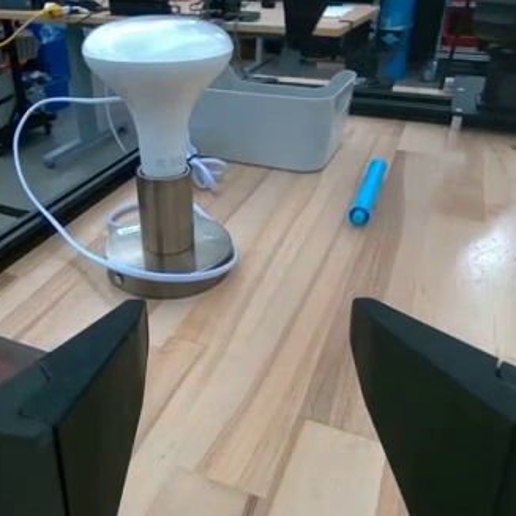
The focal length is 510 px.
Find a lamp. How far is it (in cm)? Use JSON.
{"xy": [157, 57], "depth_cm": 29.2}
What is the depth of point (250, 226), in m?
0.45
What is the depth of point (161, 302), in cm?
36.1
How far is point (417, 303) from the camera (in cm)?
35.3
